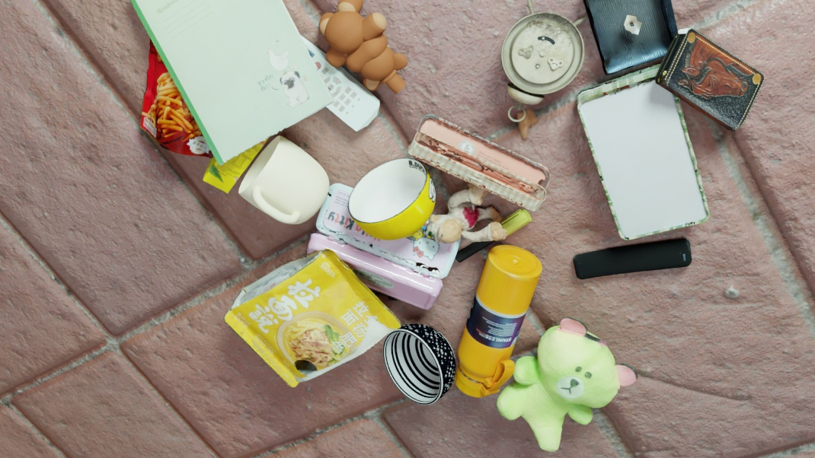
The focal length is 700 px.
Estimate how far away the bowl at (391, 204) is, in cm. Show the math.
Edges: (348, 199), (434, 199)
Actual span ~ 11.4 cm
Apparent span = 434 - 348 = 86 px
Depth = focal length * actual span / apparent span = 700 * 11.4 / 86 = 92.8 cm
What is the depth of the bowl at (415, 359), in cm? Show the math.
Edges: (419, 323), (419, 404)
Actual span ~ 12.1 cm
Apparent span = 404 - 323 = 81 px
Depth = focal length * actual span / apparent span = 700 * 12.1 / 81 = 104.6 cm
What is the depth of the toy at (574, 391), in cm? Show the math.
Edges: (508, 419), (594, 335)
Actual span ~ 17.5 cm
Apparent span = sqrt((594 - 508)**2 + (419 - 335)**2) = 120 px
Depth = focal length * actual span / apparent span = 700 * 17.5 / 120 = 102.1 cm
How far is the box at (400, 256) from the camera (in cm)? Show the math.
Edges: (317, 214), (442, 280)
Actual span ~ 19.8 cm
Apparent span = sqrt((442 - 317)**2 + (280 - 214)**2) = 141 px
Depth = focal length * actual span / apparent span = 700 * 19.8 / 141 = 98.3 cm
